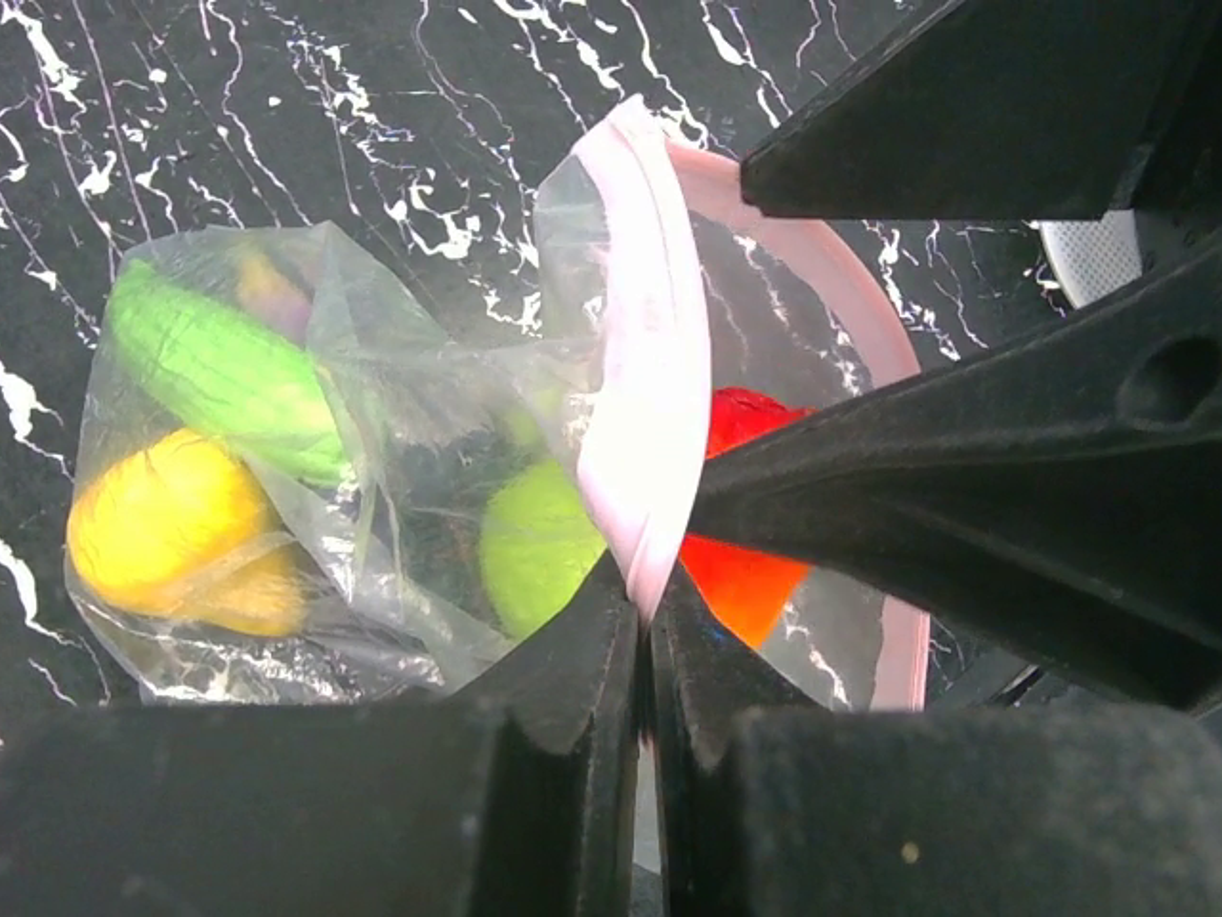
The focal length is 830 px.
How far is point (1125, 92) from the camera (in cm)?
14.3
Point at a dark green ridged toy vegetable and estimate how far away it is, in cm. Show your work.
Location: (216, 367)
Edge pixels: (204, 432), (260, 323)
Apparent size = √((260 - 204)² + (432 - 323)²) = 123 px
True size ≈ 4.2 cm
Distance from the camera = focal length × true size / apparent size = 830 × 4.2 / 123 = 28.3 cm
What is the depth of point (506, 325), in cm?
38.6
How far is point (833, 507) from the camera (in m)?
0.116
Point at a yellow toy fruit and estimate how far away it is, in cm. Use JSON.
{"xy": [172, 511], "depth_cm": 26.5}
